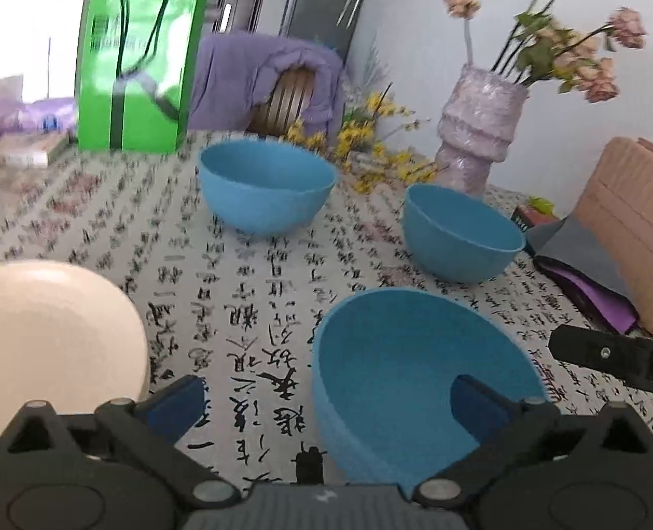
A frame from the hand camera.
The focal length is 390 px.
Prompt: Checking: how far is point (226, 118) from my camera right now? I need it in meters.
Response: Around 1.106 meters.

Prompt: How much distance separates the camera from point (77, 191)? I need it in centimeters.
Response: Around 40.2 centimeters.

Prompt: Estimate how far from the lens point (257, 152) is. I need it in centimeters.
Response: Around 44.6 centimeters.

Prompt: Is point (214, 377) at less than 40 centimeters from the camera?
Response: Yes.

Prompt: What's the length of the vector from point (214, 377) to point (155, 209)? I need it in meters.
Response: Around 0.243 meters.

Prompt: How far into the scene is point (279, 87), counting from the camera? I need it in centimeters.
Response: Around 111.5 centimeters.

